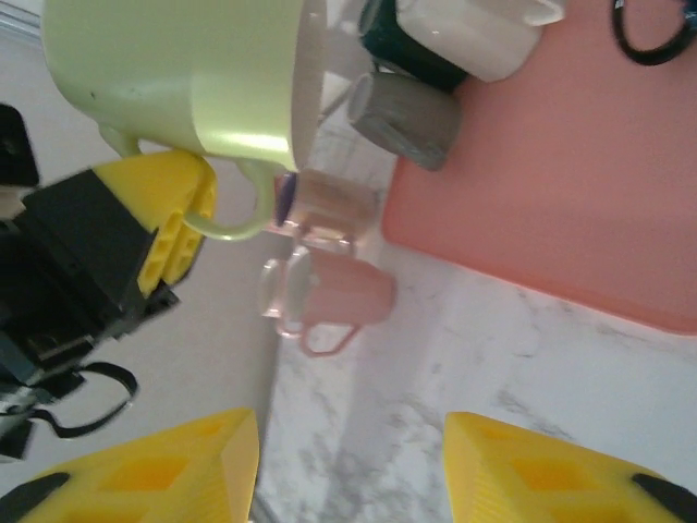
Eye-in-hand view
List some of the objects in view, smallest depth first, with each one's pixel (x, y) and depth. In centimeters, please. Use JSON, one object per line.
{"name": "pink tray", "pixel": [572, 177], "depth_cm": 31.2}
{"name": "white mug", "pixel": [490, 40], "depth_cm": 36.0}
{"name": "gray mug", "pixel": [401, 114], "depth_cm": 42.4}
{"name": "pink mug", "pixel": [315, 287], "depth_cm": 43.8}

